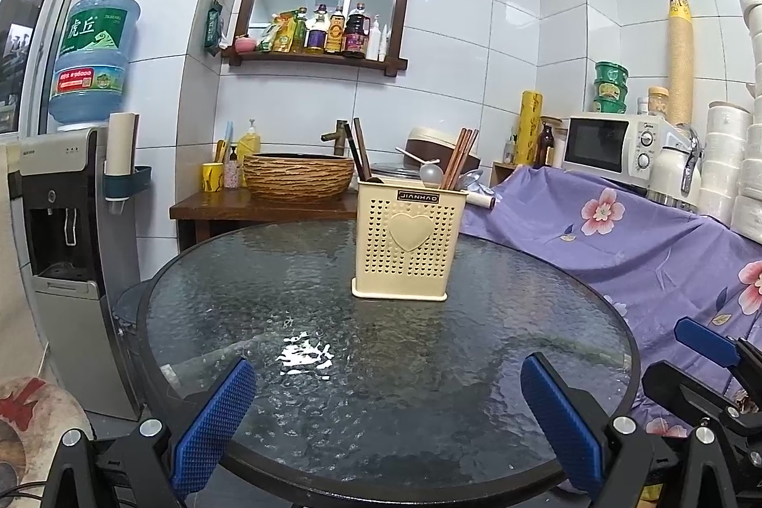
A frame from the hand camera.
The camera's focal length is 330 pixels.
### Of the two upright gridlines in a rule-of-thirds overlay, which one, right or left, is closer to the microwave at pixel (616, 148)?
Right.

### Were the photo reflected across its horizontal midline, where would the microwave at pixel (616, 148) end up, right or left?
Right.

